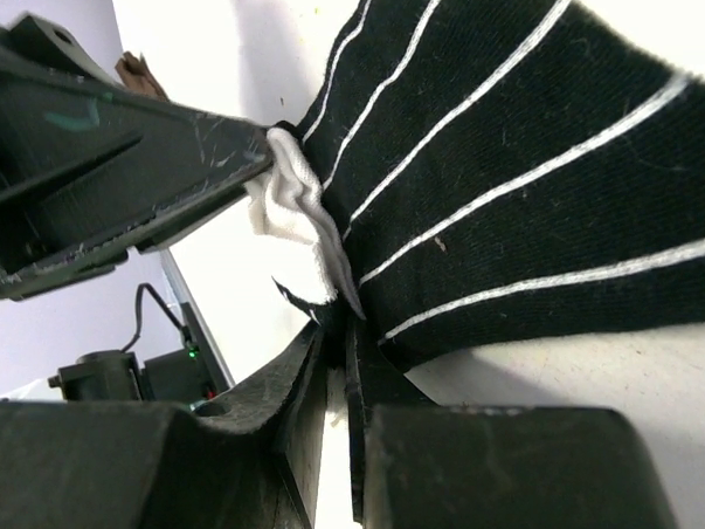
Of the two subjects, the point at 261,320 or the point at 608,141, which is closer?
the point at 608,141

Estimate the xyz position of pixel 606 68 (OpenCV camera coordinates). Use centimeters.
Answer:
(3.5, -2.7, 6.2)

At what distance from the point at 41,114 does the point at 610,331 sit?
153 millimetres

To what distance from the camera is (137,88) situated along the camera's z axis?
41.6 cm

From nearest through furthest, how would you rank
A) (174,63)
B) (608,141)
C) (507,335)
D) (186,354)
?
1. (608,141)
2. (507,335)
3. (174,63)
4. (186,354)

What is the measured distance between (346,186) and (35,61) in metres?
0.143

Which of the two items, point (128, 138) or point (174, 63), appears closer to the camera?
point (128, 138)

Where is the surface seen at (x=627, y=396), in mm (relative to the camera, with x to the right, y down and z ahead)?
(46, 22, 76)

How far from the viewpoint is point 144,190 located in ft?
0.440

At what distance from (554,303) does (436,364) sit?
0.053 meters

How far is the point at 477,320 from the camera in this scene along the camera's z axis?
0.092m

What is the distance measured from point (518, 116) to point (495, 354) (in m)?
0.053

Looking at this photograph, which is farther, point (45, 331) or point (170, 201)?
point (45, 331)

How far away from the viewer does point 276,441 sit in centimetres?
7.7

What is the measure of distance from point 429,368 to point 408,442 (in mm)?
91

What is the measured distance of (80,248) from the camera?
0.131 m

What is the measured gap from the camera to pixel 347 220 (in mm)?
129

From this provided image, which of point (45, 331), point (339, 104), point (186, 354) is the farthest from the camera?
point (45, 331)

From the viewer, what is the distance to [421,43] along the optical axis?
8.4 cm

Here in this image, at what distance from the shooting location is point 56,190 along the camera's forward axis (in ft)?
0.441

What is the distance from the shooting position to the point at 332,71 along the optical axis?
0.115 meters

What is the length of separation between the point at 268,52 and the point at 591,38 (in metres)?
0.136

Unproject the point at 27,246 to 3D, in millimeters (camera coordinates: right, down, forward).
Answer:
(-94, -5, 132)
